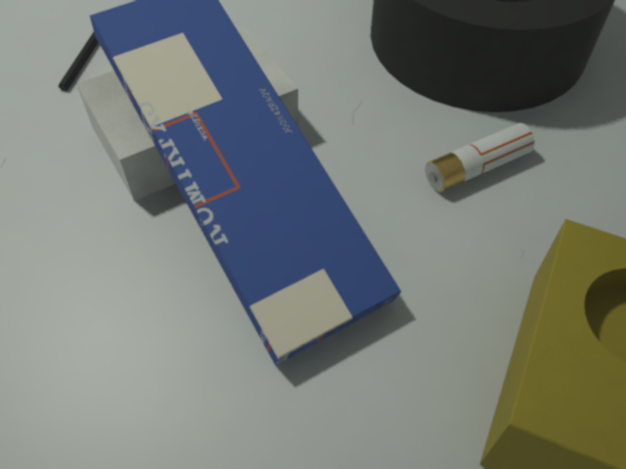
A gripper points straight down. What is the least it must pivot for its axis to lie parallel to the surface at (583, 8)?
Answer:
90 deg
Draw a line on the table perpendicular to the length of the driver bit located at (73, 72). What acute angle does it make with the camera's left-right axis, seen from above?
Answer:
12 deg
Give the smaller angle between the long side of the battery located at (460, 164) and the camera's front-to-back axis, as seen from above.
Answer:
61 deg
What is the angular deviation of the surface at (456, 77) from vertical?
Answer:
0 deg
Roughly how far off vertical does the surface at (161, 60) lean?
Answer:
75 deg
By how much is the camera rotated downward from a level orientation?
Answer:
54 deg
